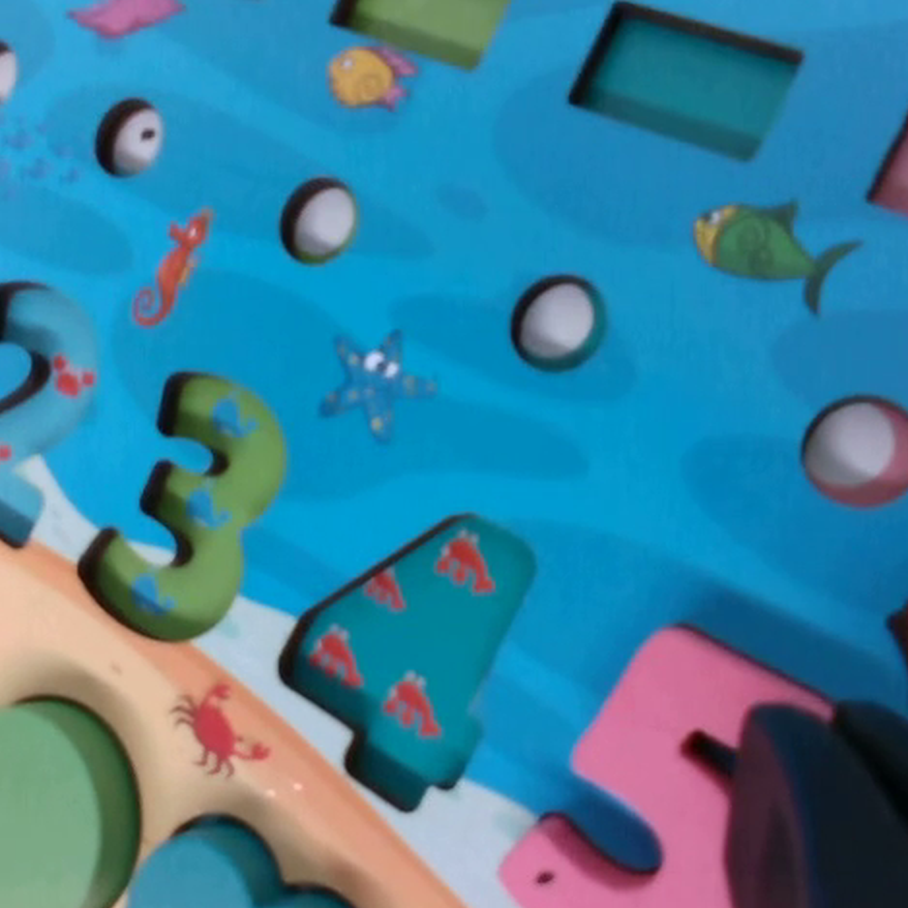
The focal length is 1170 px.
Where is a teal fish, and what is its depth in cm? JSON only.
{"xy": [746, 241], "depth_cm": 14.3}
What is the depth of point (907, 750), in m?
0.100
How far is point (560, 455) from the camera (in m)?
0.149
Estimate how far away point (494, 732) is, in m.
0.149
